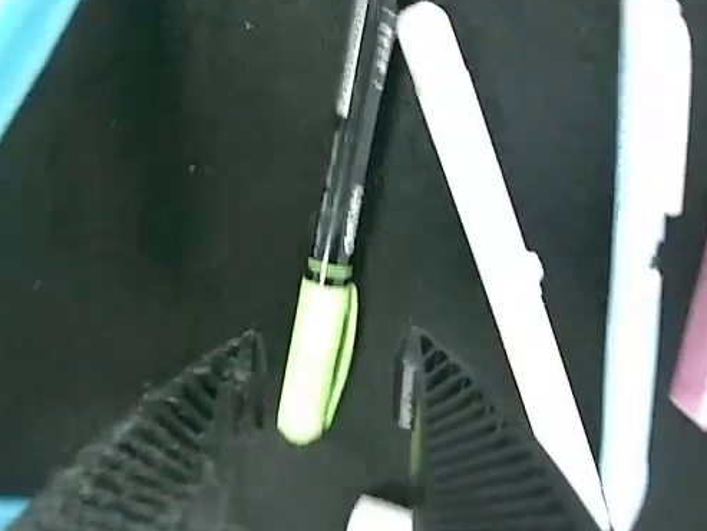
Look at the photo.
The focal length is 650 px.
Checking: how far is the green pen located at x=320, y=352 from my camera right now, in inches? 6.5 in
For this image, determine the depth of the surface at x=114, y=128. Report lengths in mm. 162 mm
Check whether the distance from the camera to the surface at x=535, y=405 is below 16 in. Yes
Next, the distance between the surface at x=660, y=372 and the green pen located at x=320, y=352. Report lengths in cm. 9.3 cm
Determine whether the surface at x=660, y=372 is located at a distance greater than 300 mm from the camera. No
